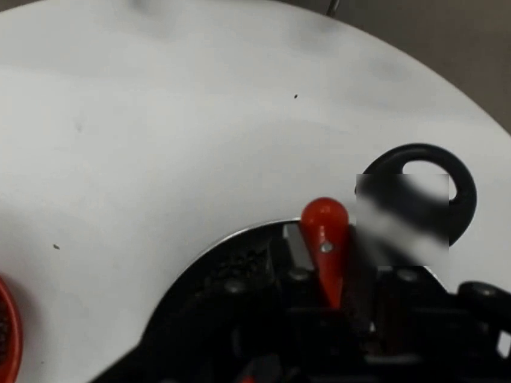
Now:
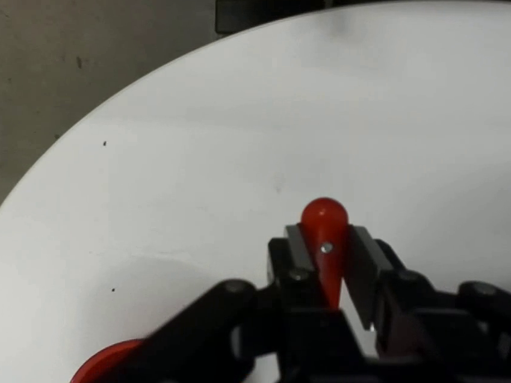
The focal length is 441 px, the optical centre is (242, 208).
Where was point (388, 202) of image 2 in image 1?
[173, 145]
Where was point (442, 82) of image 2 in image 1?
[215, 51]
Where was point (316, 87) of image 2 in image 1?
[117, 45]
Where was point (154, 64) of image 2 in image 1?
hidden
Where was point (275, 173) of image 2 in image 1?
[79, 114]
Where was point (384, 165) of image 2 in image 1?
[170, 113]
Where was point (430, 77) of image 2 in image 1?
[206, 46]
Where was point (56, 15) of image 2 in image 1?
out of view
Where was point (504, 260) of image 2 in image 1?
[268, 199]
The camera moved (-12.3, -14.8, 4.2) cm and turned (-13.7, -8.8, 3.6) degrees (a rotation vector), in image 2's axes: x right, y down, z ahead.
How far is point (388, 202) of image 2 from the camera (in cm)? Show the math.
Match in image 1: (173, 145)
Lens distortion: small
Without the rotation = (173, 145) rotated by (13.7, 8.8, -3.6) degrees = (232, 36)
Shift in y = 36 − 202 = -166 px
Pixels from centre = 36 − 208 = -172 px
Depth = (focal length × move down − pixels from centre × move ahead) ÷ shift = (441 × (-14.8) − (-172) × 4.2) ÷ (-166) = (-6526.8 − (-722.4)) ÷ (-166) = -5804.4 ÷ (-166) = 35.0 cm
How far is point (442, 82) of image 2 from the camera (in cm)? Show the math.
Match in image 1: (215, 51)
Lens distortion: small
Without the rotation = (215, 51) rotated by (13.7, 8.8, -3.6) degrees = (269, -82)
Shift in x = 269 − 442 = -173 px
Pixels from centre = 269 − 242 = 27 px
Depth = (focal length × move right − pixels from centre × move ahead) ÷ shift = (441 × (-12.3) − 27 × 4.2) ÷ (-173) = (-5424.3 − 113.4) ÷ (-173) = -5537.7 ÷ (-173) = 32.0 cm
